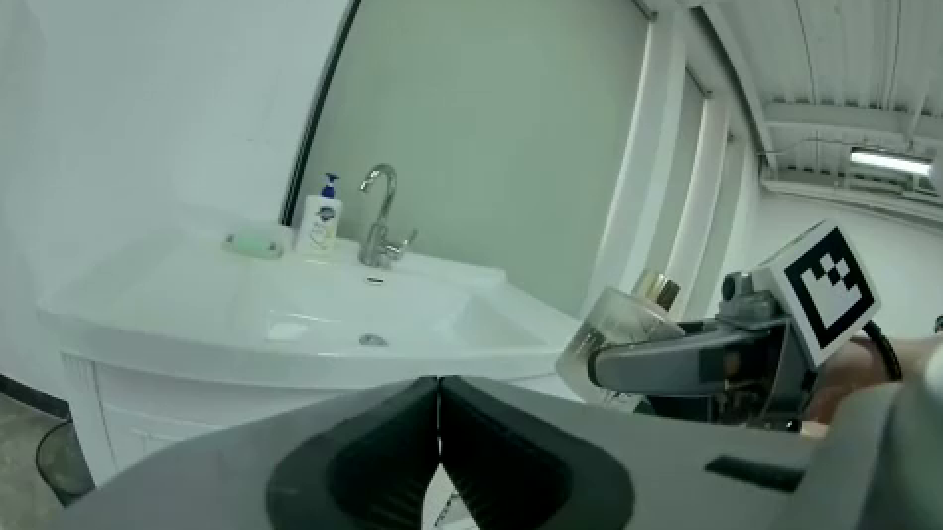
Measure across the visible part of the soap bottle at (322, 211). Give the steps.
True size ≈ 20.4 cm
Opposite edges: (312, 254), (332, 173)
Size in pixels = sqrt((332 - 312)^2 + (254 - 173)^2) = 83 px
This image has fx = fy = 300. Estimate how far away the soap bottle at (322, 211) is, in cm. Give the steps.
Depth = focal length * true size / size in pixels = 300 * 20.4 / 83 = 73.7 cm
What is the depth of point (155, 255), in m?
0.411
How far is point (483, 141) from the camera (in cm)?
112.6
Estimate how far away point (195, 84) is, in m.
0.573
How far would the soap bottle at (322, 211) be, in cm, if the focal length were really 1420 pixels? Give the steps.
Depth = focal length * true size / size in pixels = 1420 * 20.4 / 83 = 349.0 cm
